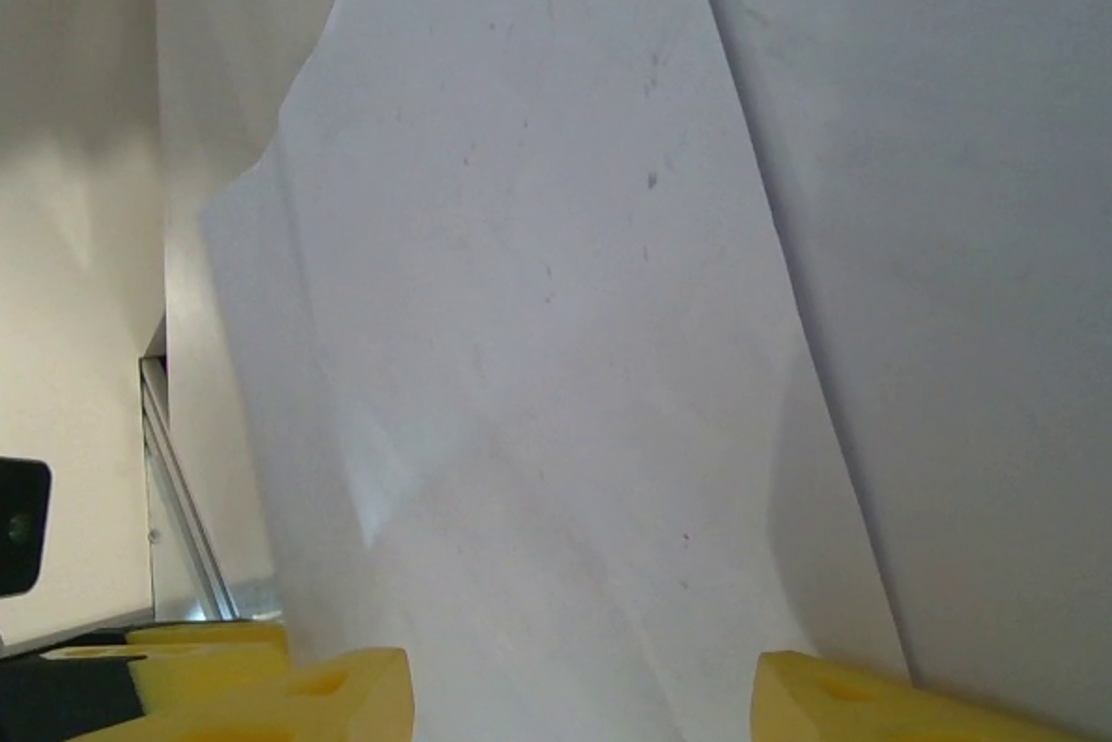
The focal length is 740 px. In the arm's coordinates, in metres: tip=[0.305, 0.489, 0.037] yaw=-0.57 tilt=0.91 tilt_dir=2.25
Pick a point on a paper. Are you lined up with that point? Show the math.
Paper: at (516, 344)
Going straight down, the gripper lands at: (704, 628)
Error right in the picture ~ -0.048 m
Error up in the picture ~ 0.037 m
Picture right, in the arm's axes = (cos(yaw), sin(yaw)) = (cos(-0.57), sin(-0.57)) = (0.842, -0.540)
Picture up, in the arm's axes = (-sin(yaw), cos(yaw)) = (0.540, 0.842)
Move = error right * picture right + error up * picture up = -0.048 * (0.842, -0.540) + 0.037 * (0.540, 0.842) = (-0.020, 0.057) m
Goal = tip + move = (0.305, 0.489) + (-0.020, 0.057) = (0.285, 0.546) m
Distance to move = sqrt((-0.020)**2 + 0.057**2) = 0.060 m
Lined up (within 0.02 m)? 0.060 >= 0.02, so no
